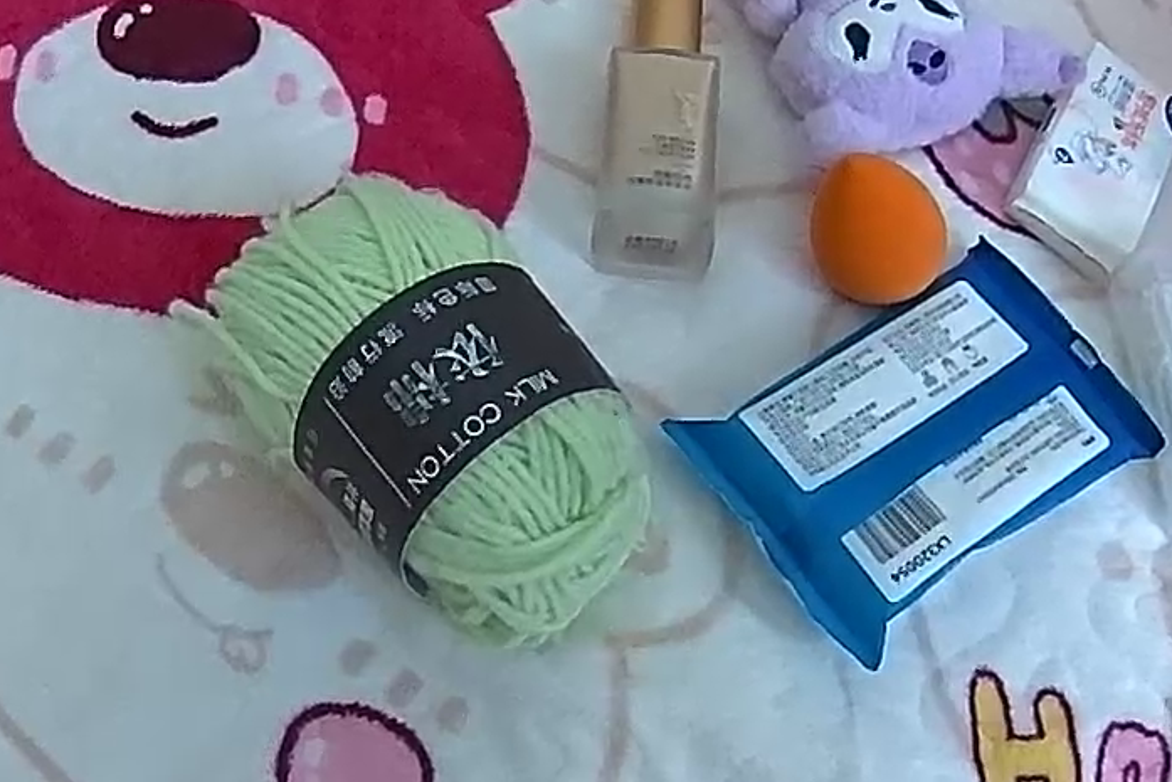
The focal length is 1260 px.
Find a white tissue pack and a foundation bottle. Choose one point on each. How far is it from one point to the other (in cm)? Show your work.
White tissue pack: pixel (1103, 150), depth ≈ 36.5 cm
Foundation bottle: pixel (656, 128), depth ≈ 35.0 cm
Offset across the image ≈ 15.3 cm
Depth offset = 36.5 − 35.0 = 1.5 cm
Straight-line distance = √(offset across the image² + depth offset²) = √(15.3² + 1.5²) = 15.4 cm
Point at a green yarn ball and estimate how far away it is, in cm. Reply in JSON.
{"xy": [434, 424], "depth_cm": 26.9}
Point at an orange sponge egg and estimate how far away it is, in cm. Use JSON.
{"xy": [870, 227], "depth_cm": 33.9}
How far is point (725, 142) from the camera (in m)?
0.382
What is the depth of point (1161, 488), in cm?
34.9
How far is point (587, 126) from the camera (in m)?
0.382
